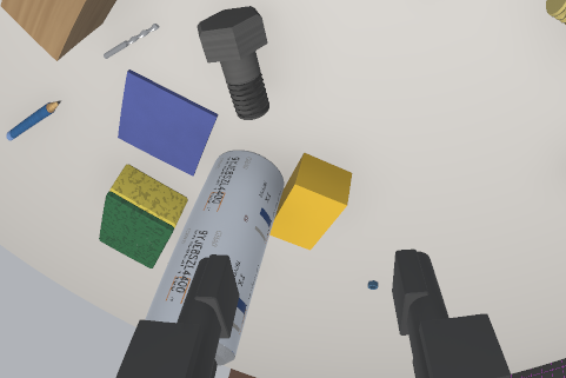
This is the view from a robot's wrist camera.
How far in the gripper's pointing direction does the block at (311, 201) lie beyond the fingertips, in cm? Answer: That'd be 8.9 centimetres.
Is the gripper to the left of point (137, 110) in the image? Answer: No
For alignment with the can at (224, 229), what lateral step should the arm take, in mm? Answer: About 52 millimetres to the left.
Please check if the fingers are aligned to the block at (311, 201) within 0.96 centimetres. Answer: No
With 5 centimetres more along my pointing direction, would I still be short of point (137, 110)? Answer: Yes
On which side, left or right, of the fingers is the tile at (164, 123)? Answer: For the tile at (164, 123), it's left.
